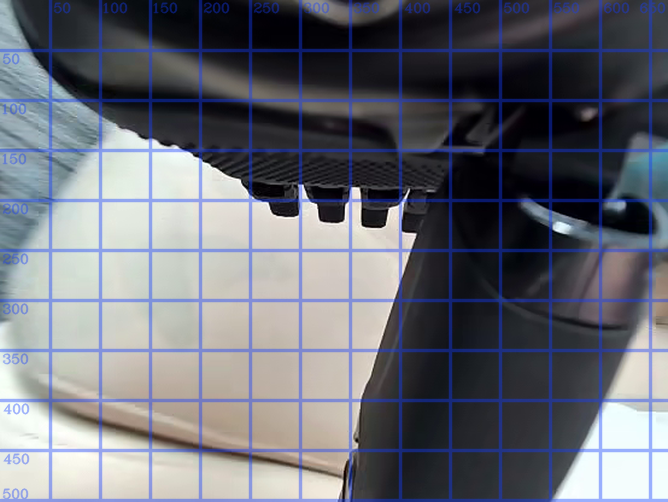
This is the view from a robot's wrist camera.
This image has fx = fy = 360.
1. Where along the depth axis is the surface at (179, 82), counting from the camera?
roughly 2.0 inches
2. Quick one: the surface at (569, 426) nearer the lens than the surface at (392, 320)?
yes
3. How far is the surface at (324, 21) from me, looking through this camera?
roughly 1.7 inches
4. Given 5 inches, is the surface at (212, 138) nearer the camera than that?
yes
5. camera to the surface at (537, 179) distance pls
roughly 1.9 inches
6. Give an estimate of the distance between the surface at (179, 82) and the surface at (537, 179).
roughly 2.0 inches
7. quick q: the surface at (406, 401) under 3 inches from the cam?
yes
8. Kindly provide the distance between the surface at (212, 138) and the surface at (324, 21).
roughly 1.1 inches
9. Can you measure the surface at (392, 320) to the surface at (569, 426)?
roughly 1.3 inches
